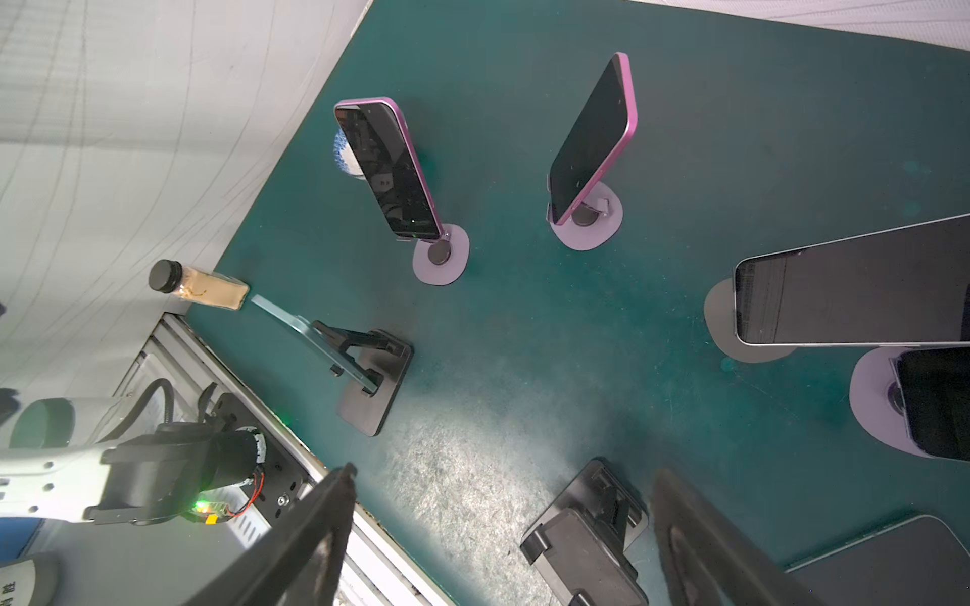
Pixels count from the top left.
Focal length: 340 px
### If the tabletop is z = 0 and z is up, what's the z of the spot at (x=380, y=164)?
roughly 14.6 centimeters

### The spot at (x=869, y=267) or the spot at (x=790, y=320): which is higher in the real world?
the spot at (x=869, y=267)

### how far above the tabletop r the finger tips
roughly 29.7 centimeters

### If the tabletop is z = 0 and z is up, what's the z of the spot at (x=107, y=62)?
roughly 21.8 centimeters

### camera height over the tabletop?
roughly 39.8 centimeters

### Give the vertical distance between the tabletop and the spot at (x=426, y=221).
roughly 8.5 centimeters

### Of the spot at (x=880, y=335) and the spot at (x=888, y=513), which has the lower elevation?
the spot at (x=888, y=513)

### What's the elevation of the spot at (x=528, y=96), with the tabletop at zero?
roughly 0.0 centimeters

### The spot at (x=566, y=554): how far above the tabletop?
roughly 9.6 centimeters

